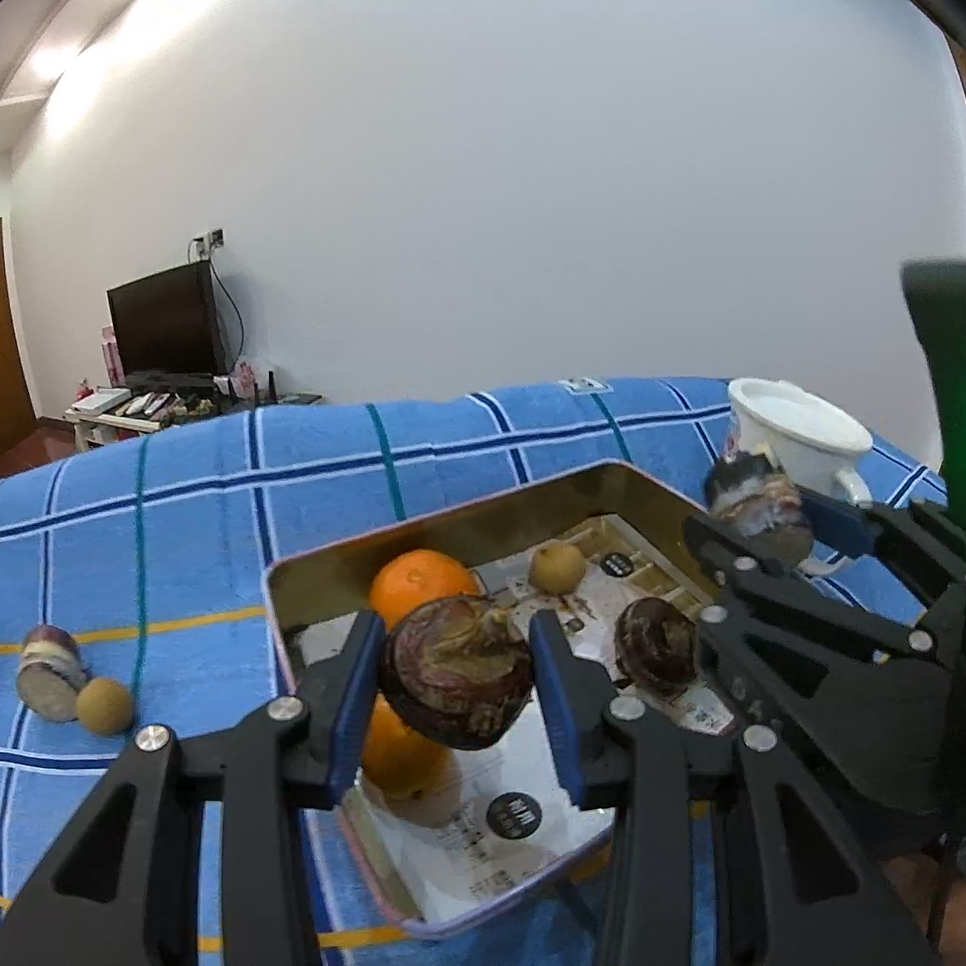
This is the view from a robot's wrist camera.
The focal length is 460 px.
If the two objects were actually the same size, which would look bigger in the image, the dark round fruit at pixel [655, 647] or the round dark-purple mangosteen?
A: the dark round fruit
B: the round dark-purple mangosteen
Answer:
B
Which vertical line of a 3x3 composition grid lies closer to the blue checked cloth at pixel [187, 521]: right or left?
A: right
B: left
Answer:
B
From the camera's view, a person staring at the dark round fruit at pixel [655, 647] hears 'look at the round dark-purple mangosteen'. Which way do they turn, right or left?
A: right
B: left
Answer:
B
